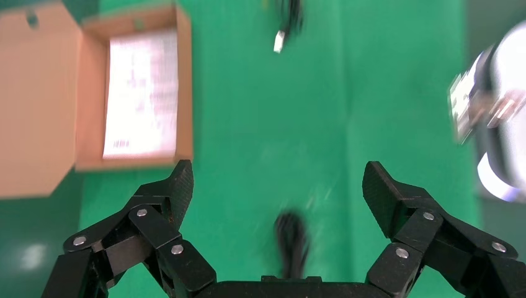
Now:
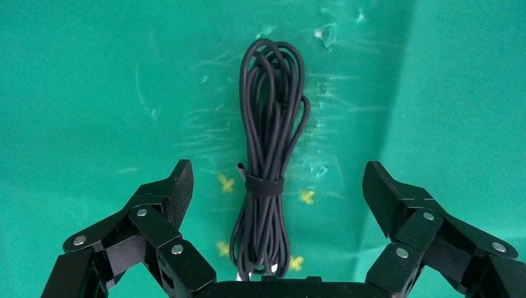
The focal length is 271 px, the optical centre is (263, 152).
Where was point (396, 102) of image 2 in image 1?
[357, 232]
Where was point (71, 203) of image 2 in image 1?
out of view
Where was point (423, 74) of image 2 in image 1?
[367, 217]
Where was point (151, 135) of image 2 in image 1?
[227, 262]
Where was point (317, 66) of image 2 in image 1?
[313, 218]
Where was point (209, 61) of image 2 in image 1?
[258, 219]
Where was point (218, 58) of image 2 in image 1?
[262, 217]
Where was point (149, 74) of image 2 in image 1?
[227, 228]
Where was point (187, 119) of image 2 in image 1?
[247, 251]
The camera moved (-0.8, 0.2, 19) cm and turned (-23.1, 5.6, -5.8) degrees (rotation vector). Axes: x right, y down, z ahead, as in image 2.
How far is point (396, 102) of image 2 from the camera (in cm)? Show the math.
Same point in image 1: (357, 232)
Lens distortion: small
Corrected for the turn = (357, 232) rotated by (23.1, -5.6, 5.8) degrees = (322, 127)
Shift in x = 322 − 396 = -74 px
Pixels from centre = 322 − 263 = 59 px
Depth = (focal length × move right − pixels from centre × move ahead) ÷ shift = (271 × (-0.8) − 59 × 19) ÷ (-74) = (-216.8 − 1121) ÷ (-74) = -1337.8 ÷ (-74) = 18.1 cm
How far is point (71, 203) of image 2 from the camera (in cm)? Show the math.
Same point in image 1: out of view, so can't triangulate
Estimated depth ≈ 24.3 cm
